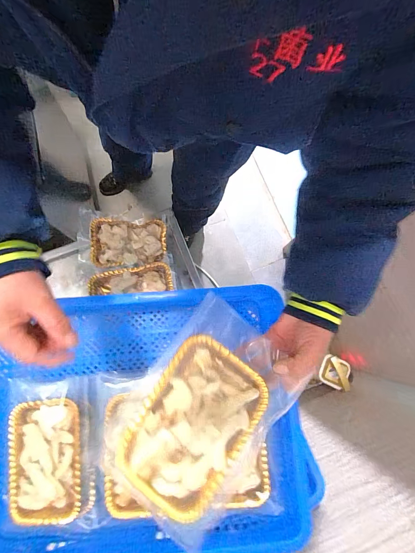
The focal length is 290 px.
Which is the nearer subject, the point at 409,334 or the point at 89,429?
the point at 89,429

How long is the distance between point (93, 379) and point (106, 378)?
0.073 feet

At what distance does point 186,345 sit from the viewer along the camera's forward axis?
1.185 feet

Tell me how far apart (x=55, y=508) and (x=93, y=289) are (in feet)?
1.281

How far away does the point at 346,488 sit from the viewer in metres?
0.571

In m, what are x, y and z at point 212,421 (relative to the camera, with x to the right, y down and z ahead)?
(0.006, 0.168, 0.336)

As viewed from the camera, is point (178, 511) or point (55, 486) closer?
point (178, 511)

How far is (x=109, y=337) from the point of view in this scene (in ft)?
1.839

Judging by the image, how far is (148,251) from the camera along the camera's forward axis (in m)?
0.704

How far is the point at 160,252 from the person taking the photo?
27.88 inches

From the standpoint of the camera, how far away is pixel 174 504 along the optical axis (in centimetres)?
33.0

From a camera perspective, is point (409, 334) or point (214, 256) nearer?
point (409, 334)

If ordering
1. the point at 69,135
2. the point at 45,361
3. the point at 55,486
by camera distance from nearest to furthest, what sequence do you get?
1. the point at 45,361
2. the point at 55,486
3. the point at 69,135

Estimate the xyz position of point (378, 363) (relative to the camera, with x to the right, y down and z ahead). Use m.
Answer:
(0.540, 0.273, 0.927)

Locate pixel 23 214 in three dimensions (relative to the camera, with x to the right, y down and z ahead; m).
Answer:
(-0.185, -0.063, 0.280)

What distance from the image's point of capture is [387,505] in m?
0.506

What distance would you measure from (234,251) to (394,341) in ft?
2.101

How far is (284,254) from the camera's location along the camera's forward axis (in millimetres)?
1254

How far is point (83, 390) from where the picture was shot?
502 mm

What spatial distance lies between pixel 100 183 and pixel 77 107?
12.39 inches

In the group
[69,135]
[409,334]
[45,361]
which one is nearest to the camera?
[45,361]

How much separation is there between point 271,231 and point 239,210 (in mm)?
170

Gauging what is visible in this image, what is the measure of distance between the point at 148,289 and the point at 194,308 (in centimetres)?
12.9
